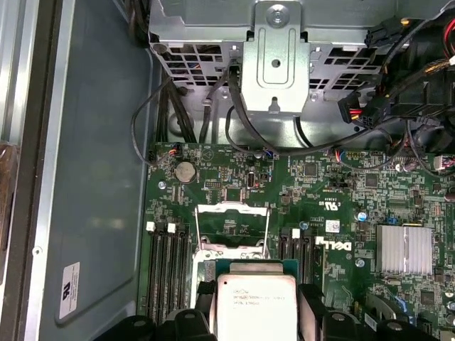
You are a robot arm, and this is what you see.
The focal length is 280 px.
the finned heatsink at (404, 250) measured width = 1.8in.
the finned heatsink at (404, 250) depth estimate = 9.9in.
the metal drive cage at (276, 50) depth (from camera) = 8.0in.
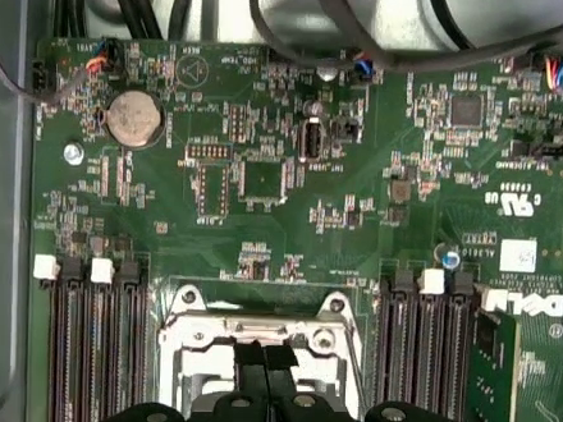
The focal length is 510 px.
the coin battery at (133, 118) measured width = 0.8in.
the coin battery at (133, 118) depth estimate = 7.3in.
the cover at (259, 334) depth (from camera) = 7.2in.
